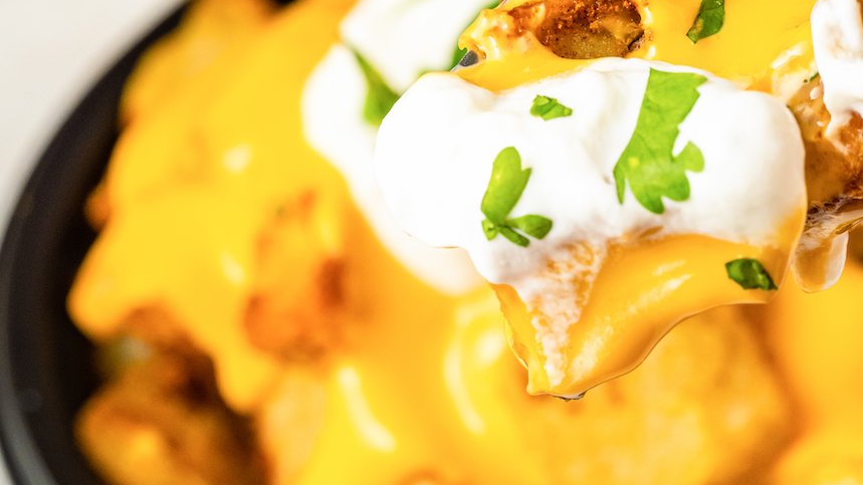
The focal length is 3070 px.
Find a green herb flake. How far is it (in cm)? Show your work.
Position in the image: (660, 143)
Edges: (647, 210), (676, 72)
Size in the image = √((676 − 647)² + (210 − 72)²) = 141 px
Physical size ≈ 1.0 cm
Depth = focal length × physical size / size in the image = 3070 × 1.0 / 141 = 21.8 cm
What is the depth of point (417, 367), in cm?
30.0
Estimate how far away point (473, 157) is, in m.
0.23
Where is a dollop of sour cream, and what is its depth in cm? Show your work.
Position in the image: (572, 161)
Edges: (377, 175), (803, 157)
Size in the image = √((803 − 377)² + (175 − 157)²) = 426 px
Physical size ≈ 3.1 cm
Depth = focal length × physical size / size in the image = 3070 × 3.1 / 426 = 22.3 cm
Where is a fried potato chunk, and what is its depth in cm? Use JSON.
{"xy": [855, 472], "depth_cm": 29.2}
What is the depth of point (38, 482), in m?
0.31
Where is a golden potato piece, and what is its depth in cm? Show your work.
Position in the image: (624, 434)
Edges: (468, 430), (791, 430)
Size in the image = 791 − 468 = 323 px
Physical size ≈ 3.0 cm
Depth = focal length × physical size / size in the image = 3070 × 3.0 / 323 = 28.5 cm
